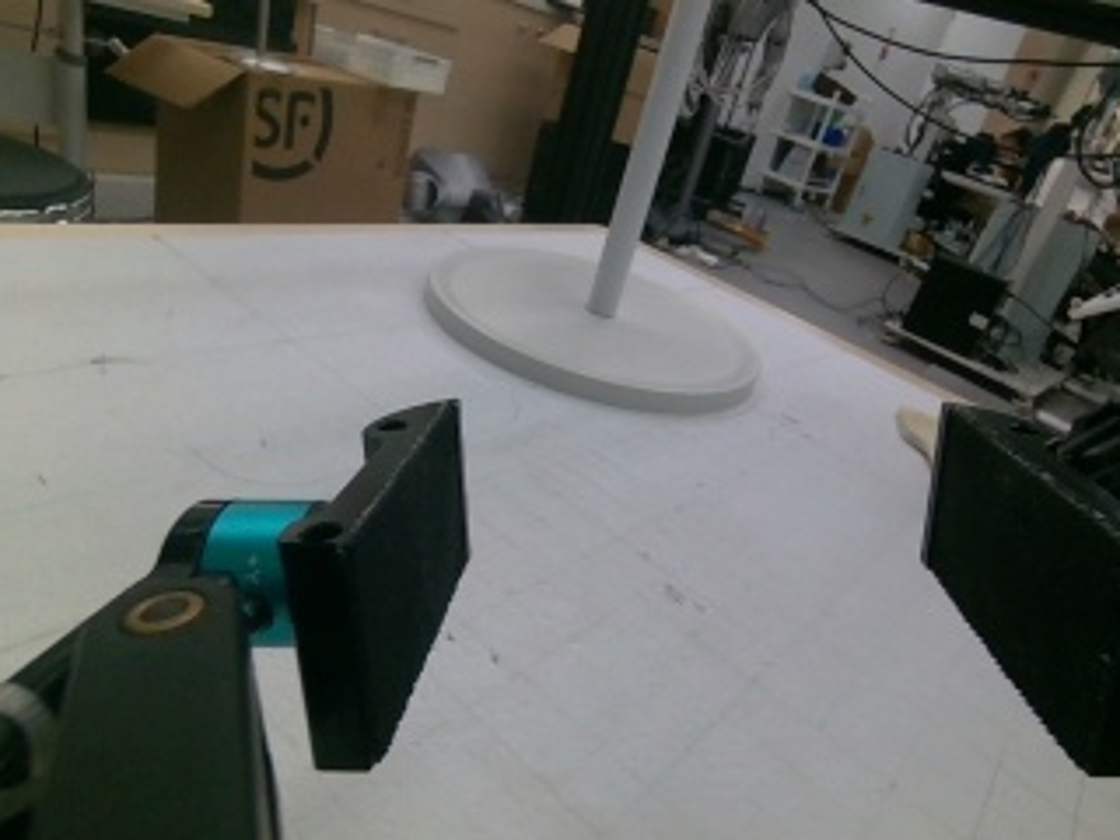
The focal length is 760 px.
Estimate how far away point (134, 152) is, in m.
2.230
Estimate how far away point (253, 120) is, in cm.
156.6
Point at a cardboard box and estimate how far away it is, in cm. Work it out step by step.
Location: (285, 145)
Edge pixels: (160, 127), (406, 156)
Apparent size = √((406 - 160)² + (156 - 127)²) = 248 px
Physical size ≈ 55.0 cm
Depth = focal length × physical size / apparent size = 760 × 55.0 / 248 = 168.5 cm
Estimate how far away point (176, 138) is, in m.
1.640
